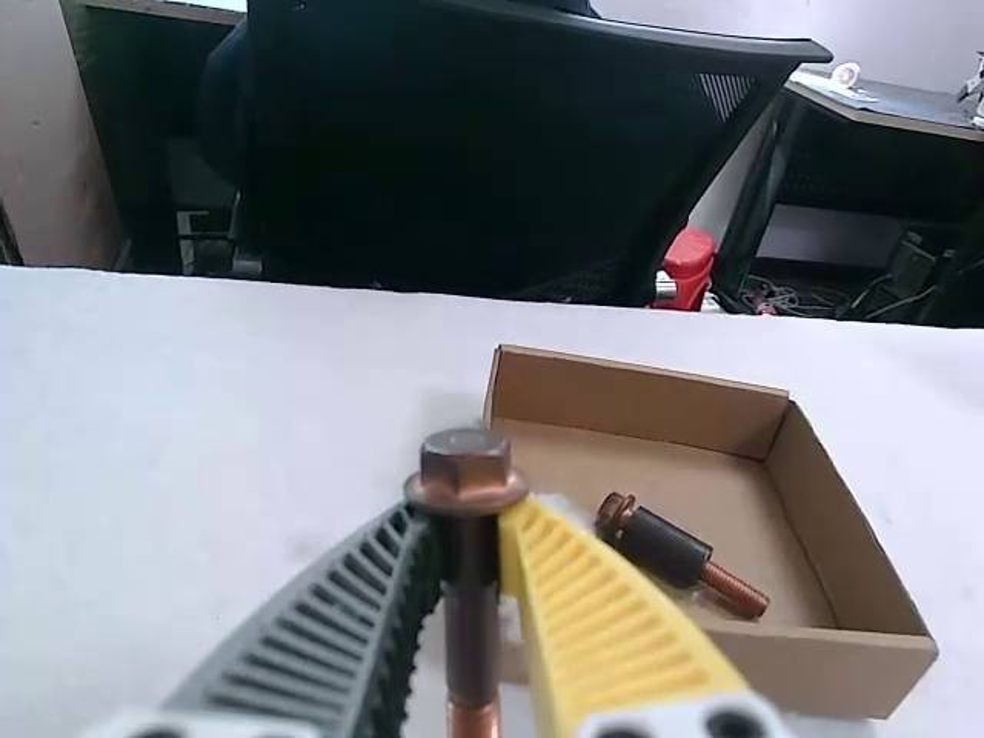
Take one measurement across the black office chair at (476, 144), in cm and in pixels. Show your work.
Actual size ≈ 48.1 cm
Endpoints: (197, 126), (725, 161)
Apparent size = sqrt((725 - 197)^2 + (161 - 126)^2) = 529 px
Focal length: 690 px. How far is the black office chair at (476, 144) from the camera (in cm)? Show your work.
Distance from the camera = focal length * actual size / apparent size = 690 * 48.1 / 529 = 62.7 cm
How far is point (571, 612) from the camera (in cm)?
9.4
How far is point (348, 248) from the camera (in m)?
0.631
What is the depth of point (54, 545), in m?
0.254
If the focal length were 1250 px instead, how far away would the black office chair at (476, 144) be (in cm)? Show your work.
Distance from the camera = focal length * actual size / apparent size = 1250 * 48.1 / 529 = 113.7 cm
